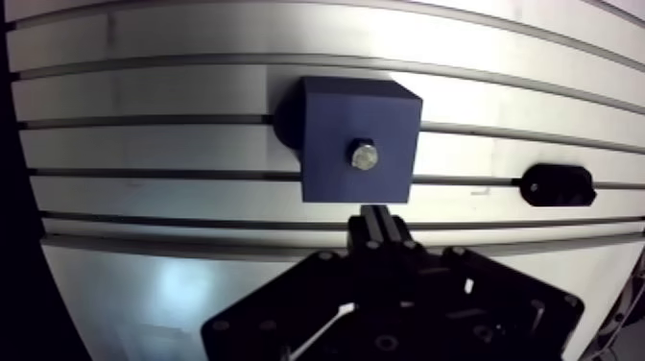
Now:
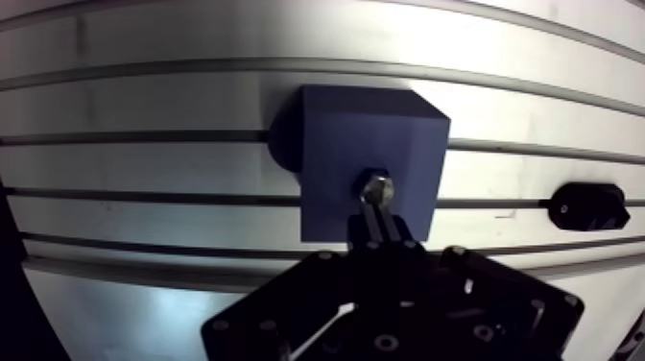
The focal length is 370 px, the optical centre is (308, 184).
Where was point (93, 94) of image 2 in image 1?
[119, 82]
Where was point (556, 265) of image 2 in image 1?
[531, 241]
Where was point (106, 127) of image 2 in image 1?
[129, 111]
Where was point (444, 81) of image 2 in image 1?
[423, 73]
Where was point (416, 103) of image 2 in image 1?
[398, 91]
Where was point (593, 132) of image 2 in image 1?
[559, 119]
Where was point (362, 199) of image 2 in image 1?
[353, 164]
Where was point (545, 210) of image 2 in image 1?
[517, 188]
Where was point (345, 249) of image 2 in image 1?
[338, 220]
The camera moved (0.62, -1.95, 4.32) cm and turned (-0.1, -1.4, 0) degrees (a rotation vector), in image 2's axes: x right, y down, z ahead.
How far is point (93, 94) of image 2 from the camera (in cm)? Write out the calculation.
Match in image 1: (119, 82)
Lens distortion: too large to triangulate
Depth ≈ 23.1 cm
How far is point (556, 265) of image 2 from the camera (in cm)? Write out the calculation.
Match in image 1: (531, 241)
Lens distortion: too large to triangulate
Depth ≈ 31.6 cm
